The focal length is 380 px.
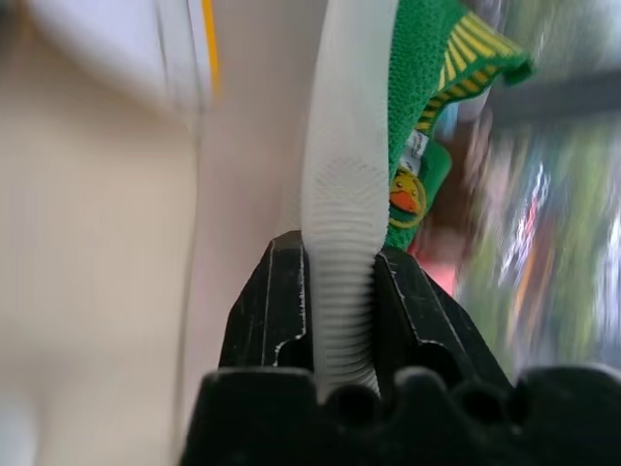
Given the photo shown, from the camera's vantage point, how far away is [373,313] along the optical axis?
0.264 feet

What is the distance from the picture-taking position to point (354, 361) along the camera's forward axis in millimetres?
81

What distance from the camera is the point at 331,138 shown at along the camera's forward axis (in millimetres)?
87

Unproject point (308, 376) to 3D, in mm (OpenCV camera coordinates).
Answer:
(0, 23, 61)

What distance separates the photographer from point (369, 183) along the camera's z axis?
8.5 centimetres

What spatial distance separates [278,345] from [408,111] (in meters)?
0.082

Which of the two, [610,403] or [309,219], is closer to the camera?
[610,403]

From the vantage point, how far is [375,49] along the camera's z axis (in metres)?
0.097

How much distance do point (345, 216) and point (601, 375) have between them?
5.0 centimetres

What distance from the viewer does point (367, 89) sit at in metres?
0.093

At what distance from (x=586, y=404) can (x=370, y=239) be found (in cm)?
4.5

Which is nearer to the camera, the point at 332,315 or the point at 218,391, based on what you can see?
the point at 218,391

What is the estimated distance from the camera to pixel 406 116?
4.41 inches

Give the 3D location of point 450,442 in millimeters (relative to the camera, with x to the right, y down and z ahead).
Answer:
(19, 28, 50)

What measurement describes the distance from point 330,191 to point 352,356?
3.5 cm

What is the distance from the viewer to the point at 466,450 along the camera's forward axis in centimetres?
4.9

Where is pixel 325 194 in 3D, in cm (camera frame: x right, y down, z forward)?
(0.4, -0.8, 8.3)

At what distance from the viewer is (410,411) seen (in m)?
0.055

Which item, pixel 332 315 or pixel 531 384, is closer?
pixel 531 384

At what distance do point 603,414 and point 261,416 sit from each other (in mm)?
47
